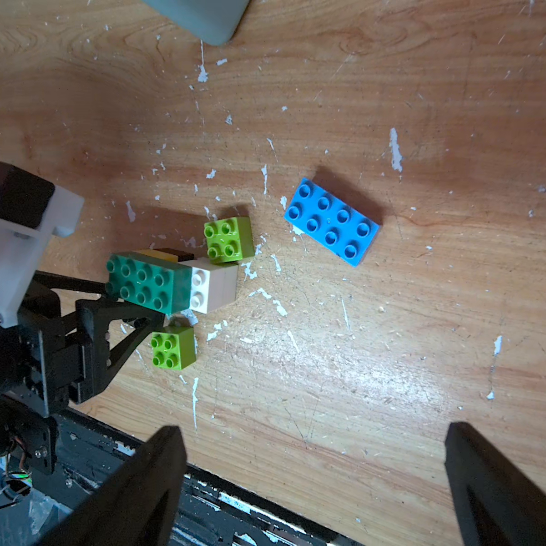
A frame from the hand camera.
Input: How much further along its pointing direction must the tool tip go to reach the level of the blue brick? [inches] Return JSON.
Output: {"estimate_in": 5.7}
Input: the move, not forward, that aims the claw at the blue brick? [inches] Return JSON. Count right and down as positive.
Output: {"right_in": 0.1, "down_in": -0.9}
